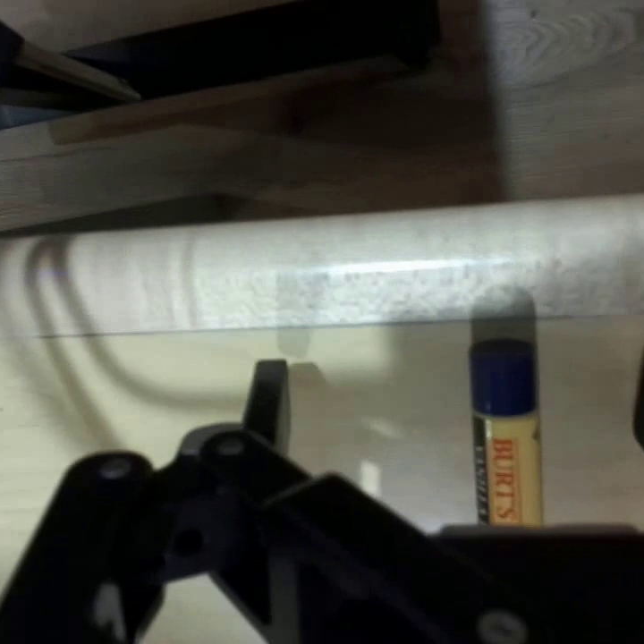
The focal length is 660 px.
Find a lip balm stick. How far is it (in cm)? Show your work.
Position in the image: (504, 456)
Endpoints: (473, 433), (539, 430)
Span in pixels = √((539 − 473)² + (433 − 430)²) = 66 px
True span ≈ 1.6 cm
Distance from the camera = focal length × true span / span in pixels = 660 × 1.6 / 66 = 16.0 cm
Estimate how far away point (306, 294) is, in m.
0.17
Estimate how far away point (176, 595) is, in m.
0.20
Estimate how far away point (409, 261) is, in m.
0.17
